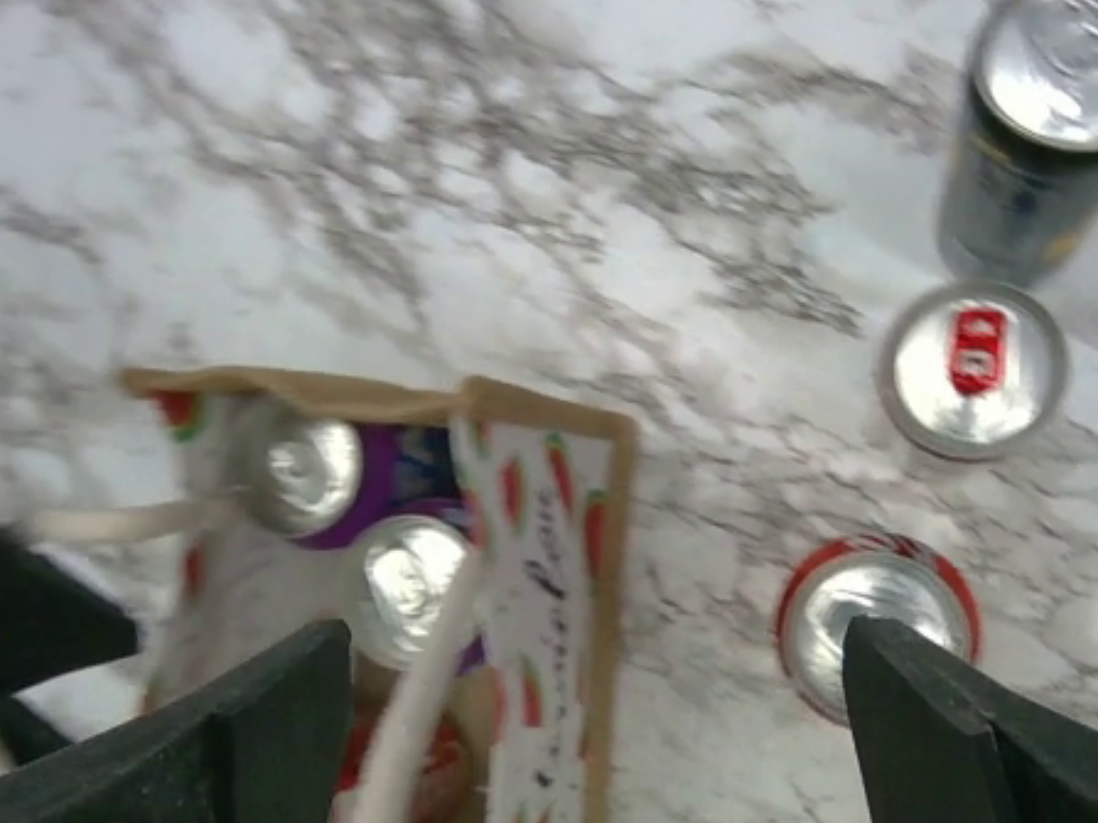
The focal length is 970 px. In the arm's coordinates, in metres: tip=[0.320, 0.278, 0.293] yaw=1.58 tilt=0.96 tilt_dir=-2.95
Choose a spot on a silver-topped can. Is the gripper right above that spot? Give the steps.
Silver-topped can: at (1077, 52)
Where the gripper would land: (782, 589)
Offset right in the picture ~ 0.096 m
Offset up in the picture ~ 0.145 m
Picture right, in the arm's axes = (cos(yaw), sin(yaw)) = (cos(1.58), sin(1.58)) = (-0.009, 1.000)
Picture up, in the arm's axes = (-sin(yaw), cos(yaw)) = (-1.000, -0.009)
Move = offset right * picture right + offset up * picture up = 0.096 * (-0.009, 1.000) + 0.145 * (-1.000, -0.009) = (-0.146, 0.095) m
Goal = tip + move = (0.320, 0.278) + (-0.146, 0.095) = (0.174, 0.373) m
Length of the move = sqrt((-0.146)**2 + 0.095**2) = 0.174 m
Lined up (within 0.02 m)? 0.174 >= 0.02, so no
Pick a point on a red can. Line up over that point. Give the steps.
Red can: at (445, 777)
Where the gripper would land: (782, 589)
Offset right in the picture ~ -0.147 m
Offset up in the picture ~ -0.082 m
Picture right, in the arm's axes = (cos(yaw), sin(yaw)) = (cos(1.58), sin(1.58)) = (-0.009, 1.000)
Picture up, in the arm's axes = (-sin(yaw), cos(yaw)) = (-1.000, -0.009)
Move = offset right * picture right + offset up * picture up = -0.147 * (-0.009, 1.000) + (-0.082) * (-1.000, -0.009) = (0.083, -0.146) m
Goal = tip + move = (0.320, 0.278) + (0.083, -0.146) = (0.403, 0.132) m
Length of the move = sqrt(0.083**2 + (-0.146)**2) = 0.168 m
Lined up before moving (within 0.02 m)? 0.168 >= 0.02, so no
